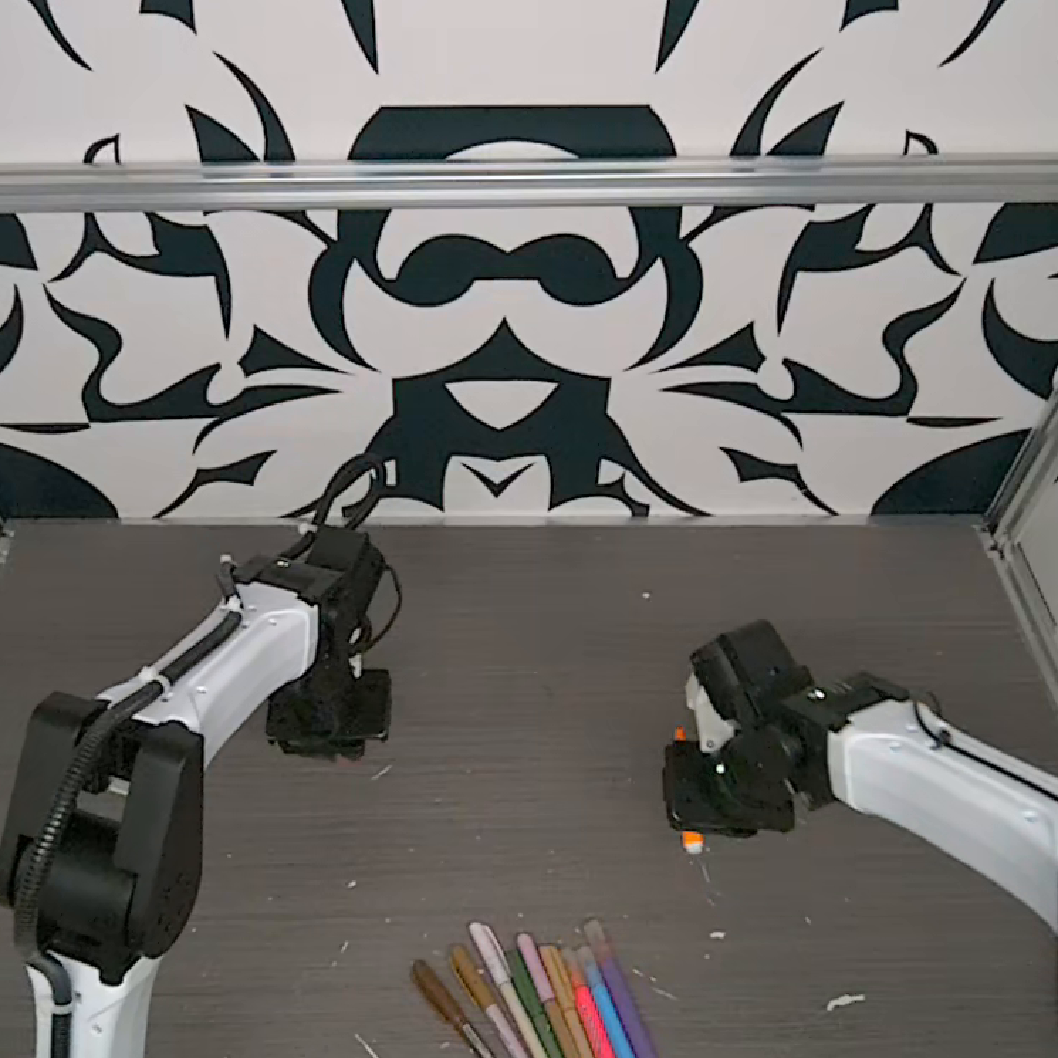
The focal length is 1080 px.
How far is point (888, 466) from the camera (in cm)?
121.9
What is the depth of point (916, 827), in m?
0.608
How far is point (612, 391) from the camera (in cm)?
114.8
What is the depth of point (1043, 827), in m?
0.524
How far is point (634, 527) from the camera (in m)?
1.271
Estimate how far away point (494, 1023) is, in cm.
86.7
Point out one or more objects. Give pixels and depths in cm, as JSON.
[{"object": "purple highlighter pen", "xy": [601, 949], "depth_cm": 89.8}, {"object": "red highlighter pen", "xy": [578, 982], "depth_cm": 88.2}]
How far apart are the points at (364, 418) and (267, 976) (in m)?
0.587
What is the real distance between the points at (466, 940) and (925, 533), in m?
0.739
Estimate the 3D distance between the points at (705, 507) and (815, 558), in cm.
14.2
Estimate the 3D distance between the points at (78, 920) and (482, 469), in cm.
78.1
